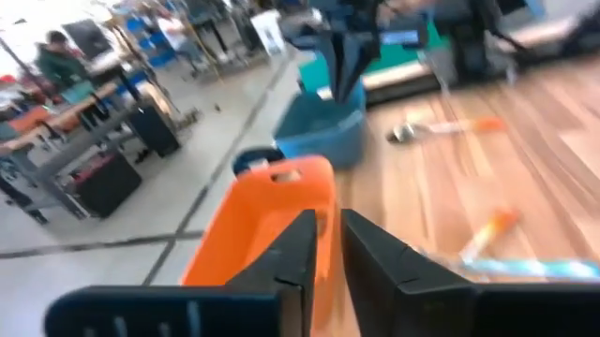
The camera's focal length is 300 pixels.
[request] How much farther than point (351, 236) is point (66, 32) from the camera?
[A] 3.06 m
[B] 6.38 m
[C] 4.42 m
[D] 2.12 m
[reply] A
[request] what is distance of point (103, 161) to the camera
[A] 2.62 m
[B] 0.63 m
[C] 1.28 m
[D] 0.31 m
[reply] A
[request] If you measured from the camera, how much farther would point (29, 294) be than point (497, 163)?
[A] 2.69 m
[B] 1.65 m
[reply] B
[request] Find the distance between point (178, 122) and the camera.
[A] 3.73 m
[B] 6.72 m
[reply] A
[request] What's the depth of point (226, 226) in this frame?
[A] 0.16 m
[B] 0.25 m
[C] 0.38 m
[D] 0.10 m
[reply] C
